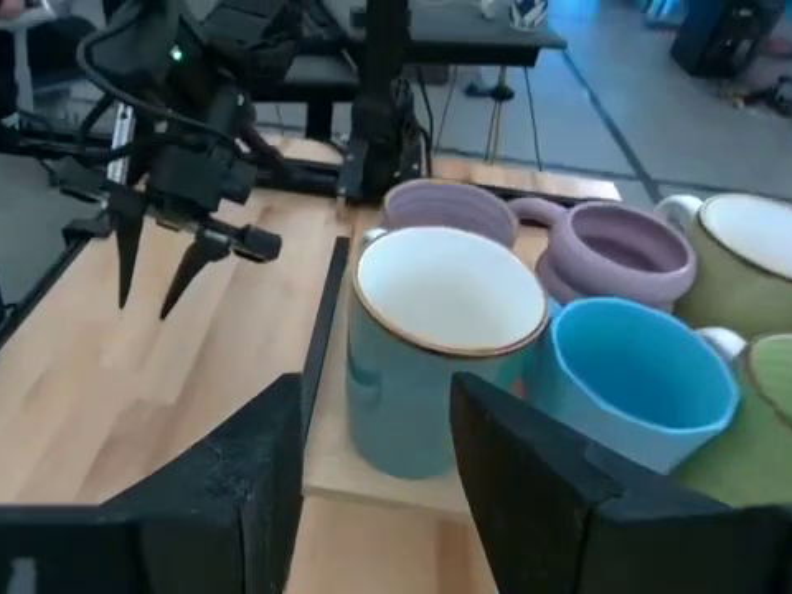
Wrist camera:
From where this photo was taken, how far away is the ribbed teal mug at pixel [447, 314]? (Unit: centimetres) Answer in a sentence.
In camera coordinates, the ribbed teal mug at pixel [447, 314] has a depth of 24.5 cm.

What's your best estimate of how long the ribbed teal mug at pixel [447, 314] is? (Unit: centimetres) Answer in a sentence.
Tip to tip, the ribbed teal mug at pixel [447, 314] measures about 13.5 cm.

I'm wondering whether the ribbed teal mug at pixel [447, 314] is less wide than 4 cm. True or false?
false

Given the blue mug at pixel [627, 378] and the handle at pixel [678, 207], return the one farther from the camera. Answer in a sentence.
Out of the blue mug at pixel [627, 378] and the handle at pixel [678, 207], the one further from the camera is the handle.

